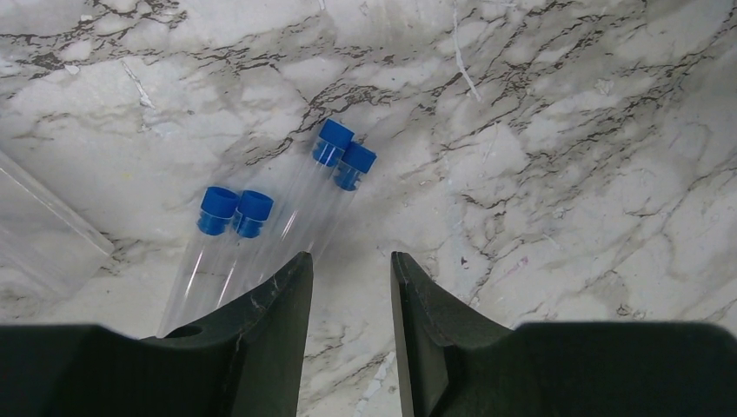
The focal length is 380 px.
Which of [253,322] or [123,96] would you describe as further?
[123,96]

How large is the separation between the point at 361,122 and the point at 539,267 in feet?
0.44

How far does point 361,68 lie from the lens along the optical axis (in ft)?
0.51

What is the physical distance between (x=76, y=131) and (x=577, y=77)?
0.22 m

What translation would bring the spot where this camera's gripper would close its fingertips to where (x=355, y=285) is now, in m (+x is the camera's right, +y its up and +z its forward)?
(-0.001, -0.017, 0.036)

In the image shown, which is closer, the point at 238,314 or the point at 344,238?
the point at 238,314

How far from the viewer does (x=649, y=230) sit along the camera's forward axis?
234 mm

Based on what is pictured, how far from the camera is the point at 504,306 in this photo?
0.716ft

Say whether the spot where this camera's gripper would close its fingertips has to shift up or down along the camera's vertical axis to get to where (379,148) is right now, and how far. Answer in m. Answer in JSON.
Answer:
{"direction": "up", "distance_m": 0.047}

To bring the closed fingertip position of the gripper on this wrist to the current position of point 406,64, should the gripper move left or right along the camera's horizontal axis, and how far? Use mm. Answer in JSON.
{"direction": "right", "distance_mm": 22}

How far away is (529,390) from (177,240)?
0.15 meters

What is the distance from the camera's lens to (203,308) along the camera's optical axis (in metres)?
0.17

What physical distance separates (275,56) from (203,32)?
0.03 meters

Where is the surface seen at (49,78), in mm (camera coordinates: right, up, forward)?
(-109, 45, 126)

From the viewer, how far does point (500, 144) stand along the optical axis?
0.603 ft

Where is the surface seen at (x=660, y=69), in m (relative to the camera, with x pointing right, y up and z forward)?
(0.153, 0.076, 0.197)

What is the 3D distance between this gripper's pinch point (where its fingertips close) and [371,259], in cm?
3.5

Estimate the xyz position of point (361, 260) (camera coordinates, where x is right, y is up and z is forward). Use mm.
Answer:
(-5, -23, 182)

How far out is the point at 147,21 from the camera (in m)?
0.13

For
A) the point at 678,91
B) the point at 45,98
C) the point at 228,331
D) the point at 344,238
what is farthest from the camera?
the point at 678,91

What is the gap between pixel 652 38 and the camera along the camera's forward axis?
18.9 centimetres

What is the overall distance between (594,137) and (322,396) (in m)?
0.20

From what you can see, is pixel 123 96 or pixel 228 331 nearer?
pixel 228 331

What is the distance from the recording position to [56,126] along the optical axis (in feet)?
0.43

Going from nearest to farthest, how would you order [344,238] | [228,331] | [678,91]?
[228,331]
[344,238]
[678,91]

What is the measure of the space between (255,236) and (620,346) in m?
0.14

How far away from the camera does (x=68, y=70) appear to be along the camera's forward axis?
0.13 meters
